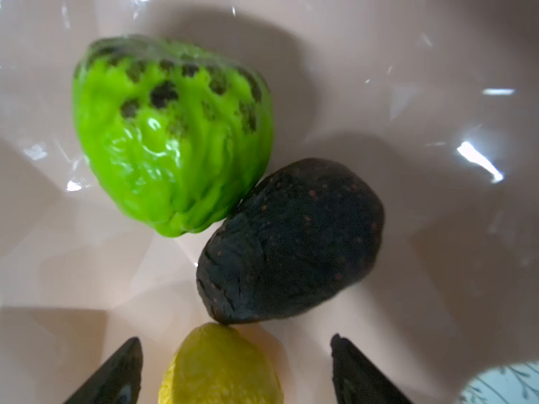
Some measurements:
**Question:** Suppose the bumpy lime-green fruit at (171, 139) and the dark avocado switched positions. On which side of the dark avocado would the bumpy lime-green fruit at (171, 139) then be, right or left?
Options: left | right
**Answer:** right

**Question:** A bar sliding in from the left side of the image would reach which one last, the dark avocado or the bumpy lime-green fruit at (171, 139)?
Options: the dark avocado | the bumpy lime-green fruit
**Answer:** the dark avocado

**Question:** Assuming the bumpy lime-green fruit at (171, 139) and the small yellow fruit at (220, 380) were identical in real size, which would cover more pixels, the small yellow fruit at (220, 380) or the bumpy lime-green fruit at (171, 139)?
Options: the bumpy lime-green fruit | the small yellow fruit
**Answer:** the bumpy lime-green fruit

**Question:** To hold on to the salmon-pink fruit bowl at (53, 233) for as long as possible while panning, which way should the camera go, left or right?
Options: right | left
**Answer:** left

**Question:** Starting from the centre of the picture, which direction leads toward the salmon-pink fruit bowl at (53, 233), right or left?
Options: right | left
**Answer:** left

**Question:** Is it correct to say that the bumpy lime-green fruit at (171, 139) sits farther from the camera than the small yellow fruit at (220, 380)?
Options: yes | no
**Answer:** no

